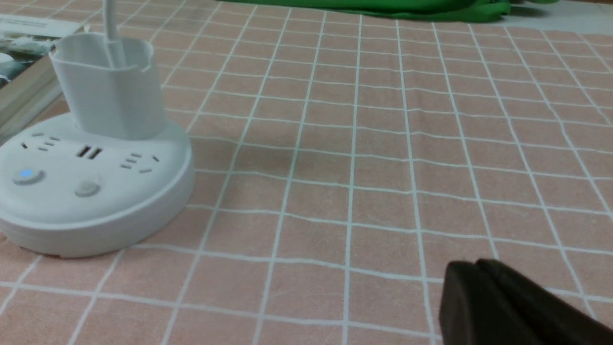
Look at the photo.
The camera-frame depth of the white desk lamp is 28.6 cm.
